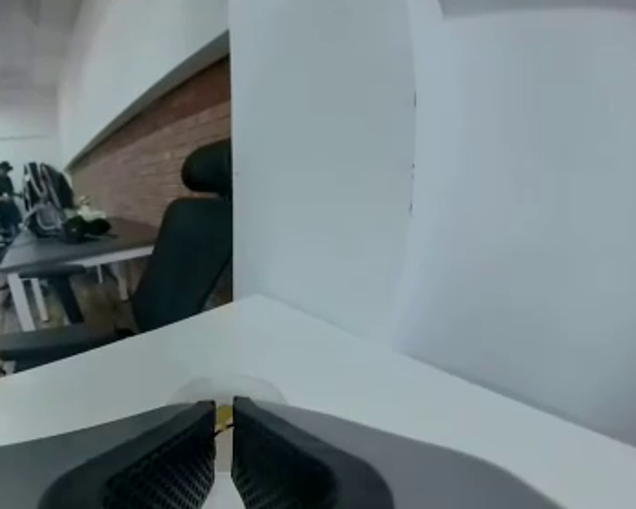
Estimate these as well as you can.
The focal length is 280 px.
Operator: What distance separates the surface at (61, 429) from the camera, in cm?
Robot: roughly 17.0cm
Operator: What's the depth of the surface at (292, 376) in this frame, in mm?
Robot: roughly 347mm
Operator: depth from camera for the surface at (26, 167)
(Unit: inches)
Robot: roughly 32.4in
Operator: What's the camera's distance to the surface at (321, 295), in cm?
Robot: roughly 50.0cm
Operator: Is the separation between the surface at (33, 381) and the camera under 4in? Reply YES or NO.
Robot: NO
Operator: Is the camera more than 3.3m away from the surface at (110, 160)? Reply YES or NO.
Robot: NO
